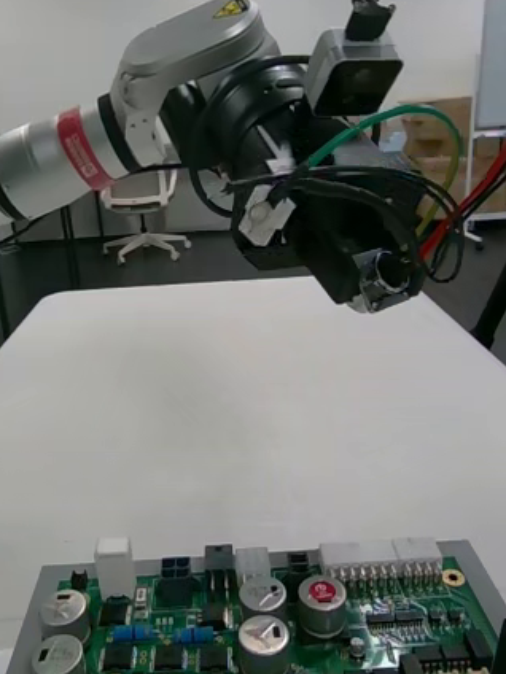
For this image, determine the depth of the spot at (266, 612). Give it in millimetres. I'd estimate 228 mm.
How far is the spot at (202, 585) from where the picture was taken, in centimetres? Looks like 25.8 cm.
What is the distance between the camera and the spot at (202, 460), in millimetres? Roughly 631 mm from the viewpoint.
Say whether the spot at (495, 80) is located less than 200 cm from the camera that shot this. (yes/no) no
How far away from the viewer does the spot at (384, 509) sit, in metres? I'd say 0.549 m.
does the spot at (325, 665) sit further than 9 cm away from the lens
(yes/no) yes
